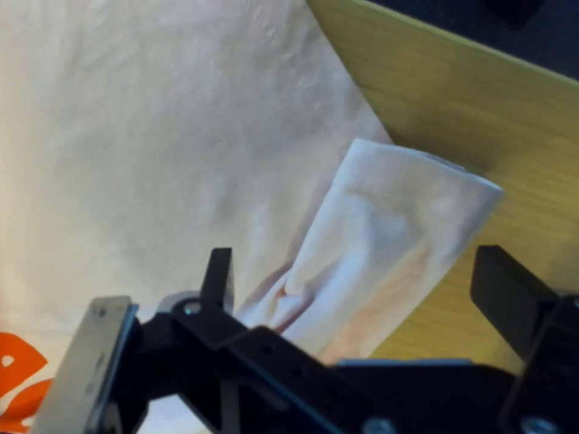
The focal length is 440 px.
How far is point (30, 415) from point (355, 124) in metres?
0.219

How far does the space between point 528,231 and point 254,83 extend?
13.9 centimetres

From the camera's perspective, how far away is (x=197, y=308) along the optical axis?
4.47 inches

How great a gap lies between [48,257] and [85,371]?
12.9 cm

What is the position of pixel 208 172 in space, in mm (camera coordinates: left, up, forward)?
(34, 19, 185)

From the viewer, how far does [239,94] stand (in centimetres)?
17.5

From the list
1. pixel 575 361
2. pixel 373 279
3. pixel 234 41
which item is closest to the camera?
pixel 575 361

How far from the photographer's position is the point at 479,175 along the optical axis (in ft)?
0.637

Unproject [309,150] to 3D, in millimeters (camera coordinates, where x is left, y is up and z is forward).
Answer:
(-8, 27, 183)

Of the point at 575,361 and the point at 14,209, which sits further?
the point at 14,209

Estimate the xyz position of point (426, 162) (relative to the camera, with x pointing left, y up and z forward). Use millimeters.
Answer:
(-54, 22, 178)

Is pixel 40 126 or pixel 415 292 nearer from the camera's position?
pixel 40 126

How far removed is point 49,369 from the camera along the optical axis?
21.8 centimetres

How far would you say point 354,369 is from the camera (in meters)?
0.092

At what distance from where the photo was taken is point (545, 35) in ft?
2.836

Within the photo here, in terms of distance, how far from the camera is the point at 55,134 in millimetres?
178

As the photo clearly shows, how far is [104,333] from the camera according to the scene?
0.328 ft

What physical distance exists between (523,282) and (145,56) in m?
0.153

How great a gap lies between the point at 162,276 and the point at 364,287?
92 mm

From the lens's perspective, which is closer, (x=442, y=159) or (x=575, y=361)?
(x=575, y=361)

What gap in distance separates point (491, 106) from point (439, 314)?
0.328 ft

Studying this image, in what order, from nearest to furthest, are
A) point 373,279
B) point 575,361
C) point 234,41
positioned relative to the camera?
point 575,361
point 234,41
point 373,279

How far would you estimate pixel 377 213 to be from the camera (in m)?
0.188
